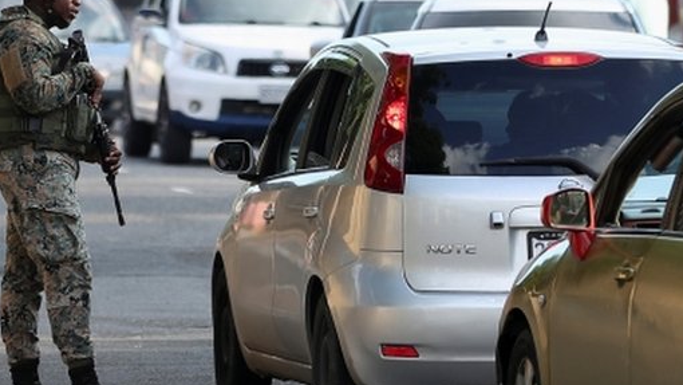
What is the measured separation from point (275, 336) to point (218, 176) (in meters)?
15.7

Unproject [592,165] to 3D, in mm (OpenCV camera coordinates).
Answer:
(894, -95, 10835)

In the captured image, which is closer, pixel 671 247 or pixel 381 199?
pixel 671 247

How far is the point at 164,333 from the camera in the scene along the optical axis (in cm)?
1530

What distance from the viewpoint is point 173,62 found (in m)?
28.0

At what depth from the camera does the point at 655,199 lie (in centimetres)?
872

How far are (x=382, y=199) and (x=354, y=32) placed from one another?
1390cm

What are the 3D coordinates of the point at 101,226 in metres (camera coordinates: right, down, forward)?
(-1.73, 0.24, 21.95)

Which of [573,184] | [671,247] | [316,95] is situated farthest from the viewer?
[316,95]

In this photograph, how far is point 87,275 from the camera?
38.0 feet

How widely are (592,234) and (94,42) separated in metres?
25.0

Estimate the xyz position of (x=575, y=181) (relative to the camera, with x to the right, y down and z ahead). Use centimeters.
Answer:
(81, -4, 1059)

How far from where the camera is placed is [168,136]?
2851cm

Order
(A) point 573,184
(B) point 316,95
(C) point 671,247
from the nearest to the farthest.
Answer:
1. (C) point 671,247
2. (A) point 573,184
3. (B) point 316,95

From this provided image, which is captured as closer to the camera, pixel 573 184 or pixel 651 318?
pixel 651 318

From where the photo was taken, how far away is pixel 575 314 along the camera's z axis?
8714 millimetres

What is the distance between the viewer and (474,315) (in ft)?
34.6

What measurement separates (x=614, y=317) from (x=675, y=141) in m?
0.55

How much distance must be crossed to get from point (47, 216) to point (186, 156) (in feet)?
57.1

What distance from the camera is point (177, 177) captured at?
26912 millimetres

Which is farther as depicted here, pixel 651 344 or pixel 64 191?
pixel 64 191

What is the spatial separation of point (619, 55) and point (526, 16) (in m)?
10.5

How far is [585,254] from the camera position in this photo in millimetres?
8745
